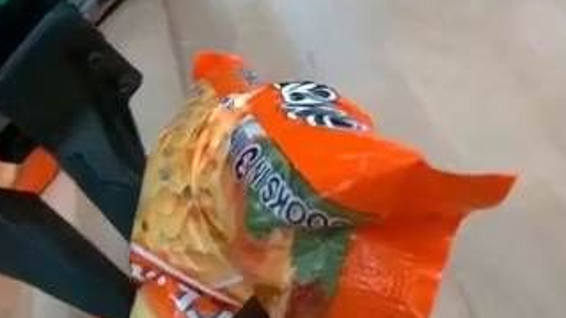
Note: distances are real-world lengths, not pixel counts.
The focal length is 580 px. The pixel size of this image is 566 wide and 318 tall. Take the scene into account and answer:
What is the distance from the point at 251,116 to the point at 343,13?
0.399ft

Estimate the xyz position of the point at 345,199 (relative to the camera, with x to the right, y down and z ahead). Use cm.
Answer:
(0.9, 0.6, 8.0)

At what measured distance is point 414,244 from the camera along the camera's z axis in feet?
0.256

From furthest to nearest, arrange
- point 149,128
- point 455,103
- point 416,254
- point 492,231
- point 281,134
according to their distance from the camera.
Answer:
point 149,128
point 455,103
point 492,231
point 281,134
point 416,254

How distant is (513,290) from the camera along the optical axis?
12.6cm

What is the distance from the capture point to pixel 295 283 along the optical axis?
0.277ft

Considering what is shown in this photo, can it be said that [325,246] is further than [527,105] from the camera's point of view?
No

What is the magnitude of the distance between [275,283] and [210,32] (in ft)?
0.645

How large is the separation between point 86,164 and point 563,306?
11.5 cm

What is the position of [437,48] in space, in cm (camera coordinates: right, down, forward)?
(4.6, -3.3, 18.0)

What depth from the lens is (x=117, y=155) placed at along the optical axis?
147 mm

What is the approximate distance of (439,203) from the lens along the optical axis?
3.06 inches

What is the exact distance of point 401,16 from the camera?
0.197 metres

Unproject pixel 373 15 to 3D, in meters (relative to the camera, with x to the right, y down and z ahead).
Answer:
(0.031, -0.049, 0.206)

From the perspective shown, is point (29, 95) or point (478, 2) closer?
point (29, 95)

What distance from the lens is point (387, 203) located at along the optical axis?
7.9cm

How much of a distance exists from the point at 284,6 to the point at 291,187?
0.552 feet

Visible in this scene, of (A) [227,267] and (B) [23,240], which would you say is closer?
(A) [227,267]

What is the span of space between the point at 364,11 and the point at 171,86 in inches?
3.81

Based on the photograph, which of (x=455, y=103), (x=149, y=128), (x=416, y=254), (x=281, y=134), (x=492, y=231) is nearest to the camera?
(x=416, y=254)

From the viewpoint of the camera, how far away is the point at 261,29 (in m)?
0.244

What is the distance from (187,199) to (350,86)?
90 millimetres

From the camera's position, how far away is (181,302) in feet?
0.381
